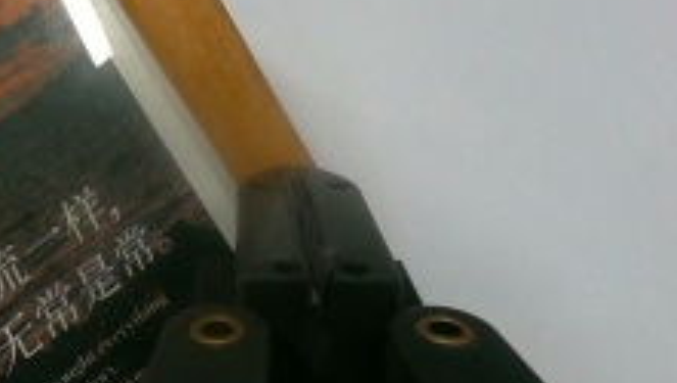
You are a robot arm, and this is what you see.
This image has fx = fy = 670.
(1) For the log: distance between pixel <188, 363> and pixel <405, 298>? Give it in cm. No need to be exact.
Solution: 3 centimetres.
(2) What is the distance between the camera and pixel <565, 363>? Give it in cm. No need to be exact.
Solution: 14 centimetres.
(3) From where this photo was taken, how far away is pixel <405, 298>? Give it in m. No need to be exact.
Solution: 0.08 metres.
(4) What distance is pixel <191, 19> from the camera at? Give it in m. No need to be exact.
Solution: 0.11 metres.
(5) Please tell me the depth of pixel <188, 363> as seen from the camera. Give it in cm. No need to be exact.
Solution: 7 centimetres.
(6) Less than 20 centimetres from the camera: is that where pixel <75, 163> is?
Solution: Yes.
